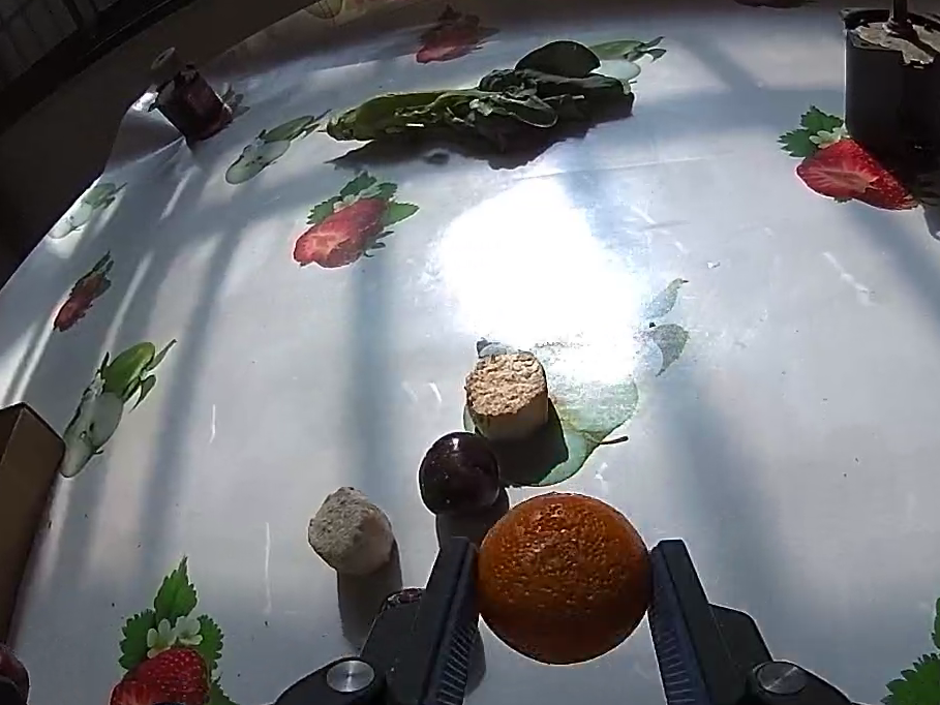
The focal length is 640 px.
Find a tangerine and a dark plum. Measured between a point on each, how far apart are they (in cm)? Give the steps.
Tangerine: at (563, 577), depth ≈ 10.6 cm
Dark plum: at (459, 470), depth ≈ 18.2 cm
Offset in the image plane ≈ 3.0 cm
Depth offset = 18.2 − 10.6 = 7.6 cm
Total distance = √(offset in the image plane² + depth offset²) = √(3.0² + 7.6²) = 8.2 cm
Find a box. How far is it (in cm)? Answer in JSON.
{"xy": [20, 463], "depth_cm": 23.9}
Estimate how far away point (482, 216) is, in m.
0.291
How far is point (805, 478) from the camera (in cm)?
17.4
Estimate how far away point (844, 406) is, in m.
0.184
